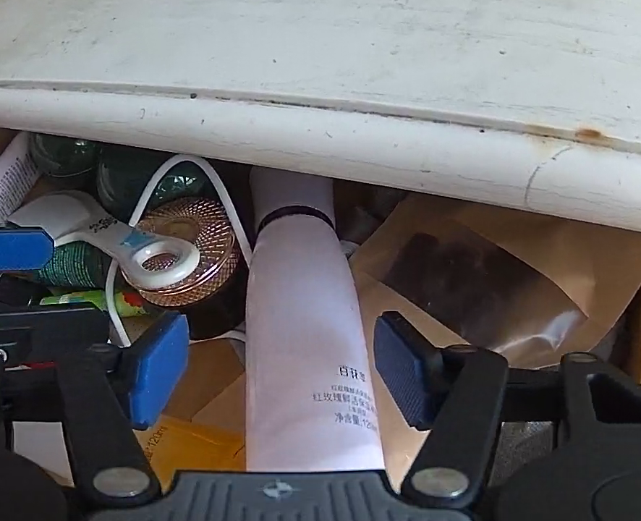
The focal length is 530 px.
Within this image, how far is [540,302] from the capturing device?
18.9 cm

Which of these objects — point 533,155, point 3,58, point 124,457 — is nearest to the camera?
point 124,457

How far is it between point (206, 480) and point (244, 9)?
19.2 centimetres

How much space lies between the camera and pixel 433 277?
0.706 feet

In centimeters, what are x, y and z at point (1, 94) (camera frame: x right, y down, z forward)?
(-15.1, -7.6, 21.6)

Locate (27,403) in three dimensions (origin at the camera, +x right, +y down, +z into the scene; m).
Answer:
(-0.049, 0.025, 0.080)

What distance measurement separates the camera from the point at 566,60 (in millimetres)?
148

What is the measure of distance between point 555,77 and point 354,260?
5.02 inches

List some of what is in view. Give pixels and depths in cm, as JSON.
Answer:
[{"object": "brown paper pouch", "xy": [481, 284], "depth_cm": 20.3}, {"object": "pale pink tube", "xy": [307, 327], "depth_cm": 19.1}]

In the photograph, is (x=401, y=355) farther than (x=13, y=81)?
No

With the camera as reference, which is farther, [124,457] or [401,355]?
[401,355]

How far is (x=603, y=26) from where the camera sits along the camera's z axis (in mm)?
156

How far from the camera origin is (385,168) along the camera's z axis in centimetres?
15.2

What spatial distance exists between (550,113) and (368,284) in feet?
0.377

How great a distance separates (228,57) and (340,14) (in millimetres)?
46

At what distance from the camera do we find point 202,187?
0.252m

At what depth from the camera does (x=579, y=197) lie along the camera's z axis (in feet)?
0.430

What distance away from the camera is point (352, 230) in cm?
26.7
